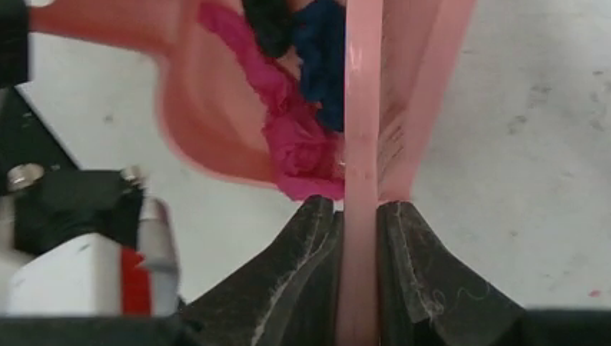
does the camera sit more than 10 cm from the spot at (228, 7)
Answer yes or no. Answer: yes
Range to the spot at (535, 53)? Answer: Approximately 26.4 cm.
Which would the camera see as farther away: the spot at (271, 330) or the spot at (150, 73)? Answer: My answer is the spot at (150, 73).
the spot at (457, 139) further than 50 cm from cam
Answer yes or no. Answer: no
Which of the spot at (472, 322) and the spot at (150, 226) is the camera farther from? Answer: The spot at (150, 226) sits farther back.
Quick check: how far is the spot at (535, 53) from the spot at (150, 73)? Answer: 19.1 cm or so.
